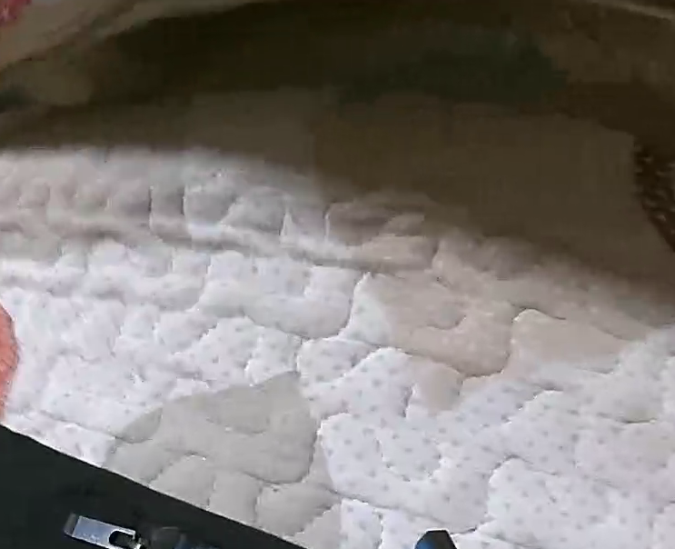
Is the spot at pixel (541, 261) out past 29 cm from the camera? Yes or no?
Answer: No
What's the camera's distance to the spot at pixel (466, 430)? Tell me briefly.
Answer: 13.3 cm.
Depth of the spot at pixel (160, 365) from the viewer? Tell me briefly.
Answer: 15.5 cm, roughly.
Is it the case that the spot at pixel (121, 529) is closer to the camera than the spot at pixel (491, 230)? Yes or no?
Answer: Yes
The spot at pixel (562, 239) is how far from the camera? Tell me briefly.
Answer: 15.0 cm, roughly.
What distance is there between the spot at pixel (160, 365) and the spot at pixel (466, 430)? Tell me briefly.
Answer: Around 8.8 cm, point to point.
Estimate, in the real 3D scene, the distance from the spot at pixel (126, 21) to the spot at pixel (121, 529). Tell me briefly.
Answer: Around 15.1 cm.
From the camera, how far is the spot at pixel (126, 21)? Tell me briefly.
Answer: Depth: 15.5 cm.
